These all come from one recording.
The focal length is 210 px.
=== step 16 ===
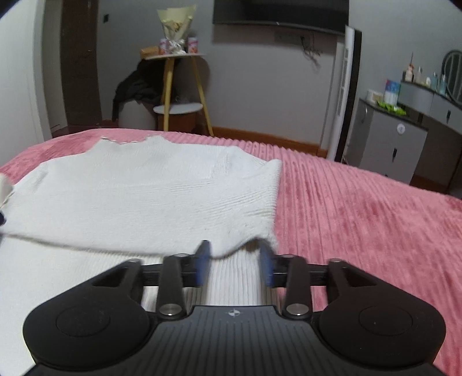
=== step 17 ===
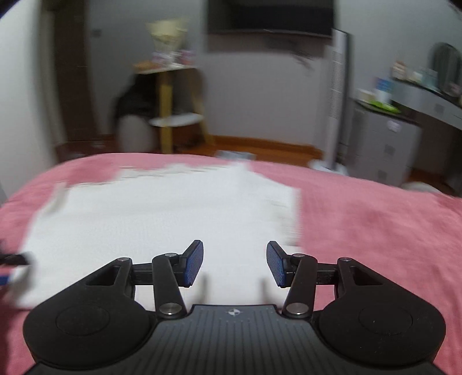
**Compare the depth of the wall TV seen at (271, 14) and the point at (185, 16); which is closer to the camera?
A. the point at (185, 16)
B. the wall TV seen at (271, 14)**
B

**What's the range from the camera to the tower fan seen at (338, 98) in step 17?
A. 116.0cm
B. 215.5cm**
A

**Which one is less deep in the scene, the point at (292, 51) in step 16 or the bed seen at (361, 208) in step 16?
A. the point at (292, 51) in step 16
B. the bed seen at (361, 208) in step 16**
B

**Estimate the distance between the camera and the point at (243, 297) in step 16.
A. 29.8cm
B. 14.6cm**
B

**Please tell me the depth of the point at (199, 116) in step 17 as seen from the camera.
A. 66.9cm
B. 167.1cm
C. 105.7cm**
B

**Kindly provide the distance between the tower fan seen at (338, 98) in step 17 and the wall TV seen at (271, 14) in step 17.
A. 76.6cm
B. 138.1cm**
A

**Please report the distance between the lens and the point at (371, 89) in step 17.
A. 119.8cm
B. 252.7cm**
A

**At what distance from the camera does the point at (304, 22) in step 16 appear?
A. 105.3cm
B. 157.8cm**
A

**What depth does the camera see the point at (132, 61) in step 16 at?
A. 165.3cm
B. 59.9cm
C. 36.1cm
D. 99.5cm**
A

